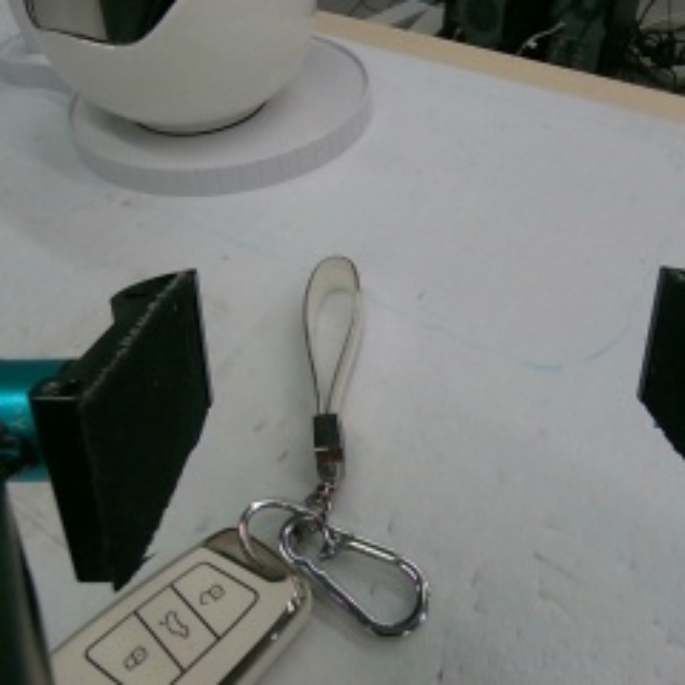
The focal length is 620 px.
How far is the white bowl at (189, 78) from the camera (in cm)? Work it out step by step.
Physical span ≈ 11.0 cm
Edge pixels: (55, 67), (298, 67)
Apparent span = 298 − 55 = 243 px
Distance from the camera = focal length × physical span / apparent span = 620 × 11.0 / 243 = 28.1 cm
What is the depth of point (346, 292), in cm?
24.9
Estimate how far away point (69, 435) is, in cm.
7.0
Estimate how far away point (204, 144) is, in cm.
30.7
